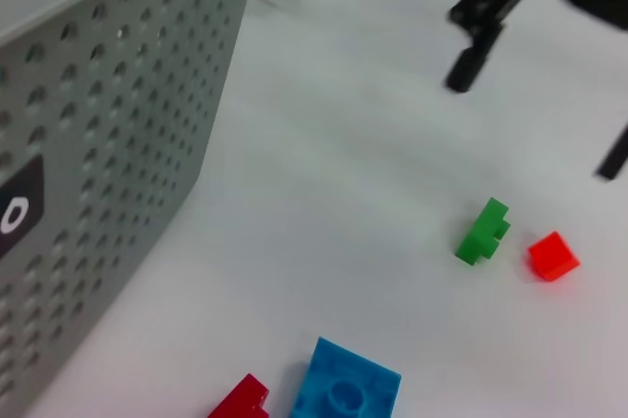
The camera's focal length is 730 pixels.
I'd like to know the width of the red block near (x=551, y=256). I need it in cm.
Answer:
1.7
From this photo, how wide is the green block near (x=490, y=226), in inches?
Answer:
0.6
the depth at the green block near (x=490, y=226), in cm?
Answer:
32.3
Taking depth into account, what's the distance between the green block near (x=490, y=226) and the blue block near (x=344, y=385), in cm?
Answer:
11.1
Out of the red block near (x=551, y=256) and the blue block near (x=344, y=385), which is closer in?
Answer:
blue block
